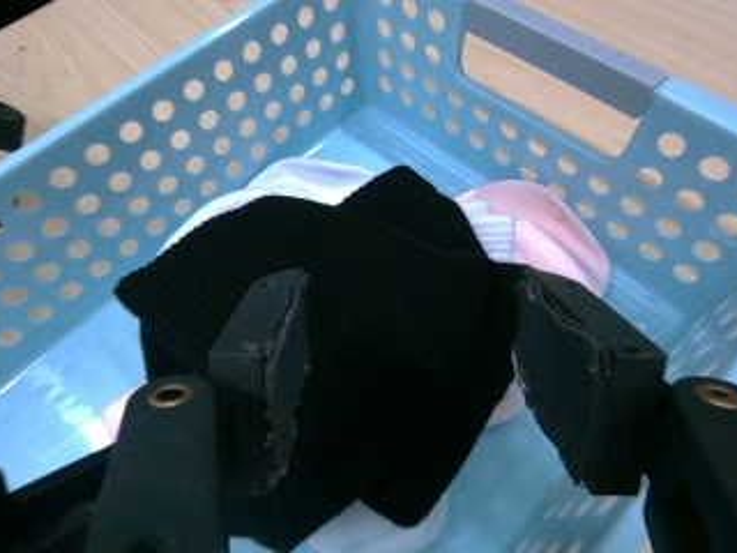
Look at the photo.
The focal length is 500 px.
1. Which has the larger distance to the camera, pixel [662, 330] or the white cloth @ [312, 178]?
white cloth @ [312, 178]
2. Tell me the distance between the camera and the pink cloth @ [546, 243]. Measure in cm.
21
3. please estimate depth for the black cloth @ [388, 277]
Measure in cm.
16
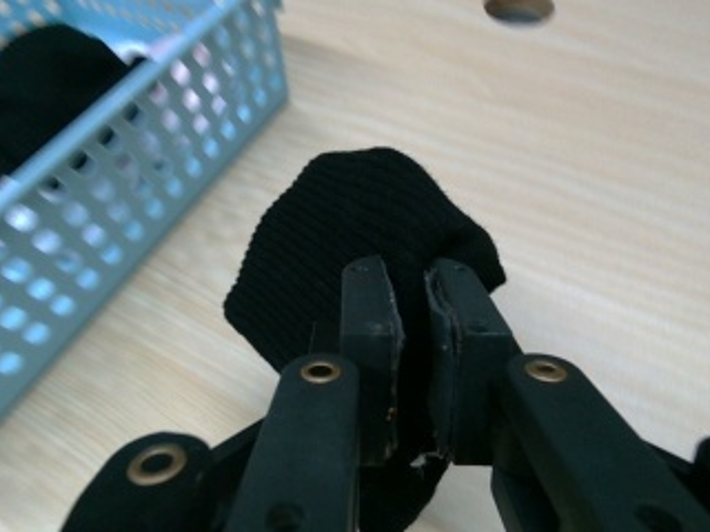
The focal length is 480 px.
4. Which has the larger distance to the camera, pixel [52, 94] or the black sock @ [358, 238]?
pixel [52, 94]
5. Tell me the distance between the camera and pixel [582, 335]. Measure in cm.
21
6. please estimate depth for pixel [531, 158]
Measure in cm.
27
